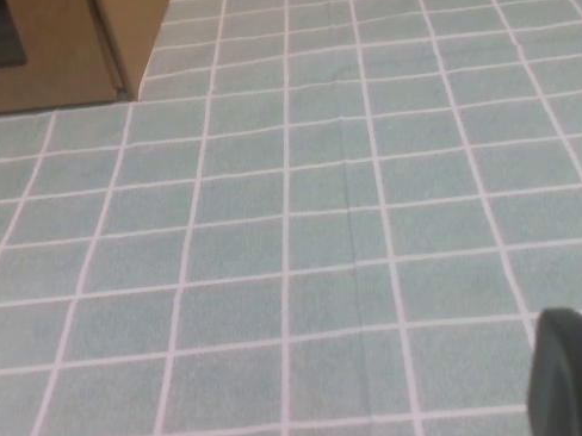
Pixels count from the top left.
When point (384, 1) and point (384, 63) are compared by camera distance, the farther is point (384, 1).
Point (404, 249) has a depth from the camera of 32.2 centimeters.
The additional distance from the camera to point (347, 193), beyond point (401, 419), is 10.2 centimeters.
Along the camera's viewing axis, point (443, 229) is 33.0 centimeters out.
The distance from point (347, 193) to point (384, 1) is 22.4 centimeters.
In this image, the depth of point (378, 260) is roughly 31.9 centimeters.
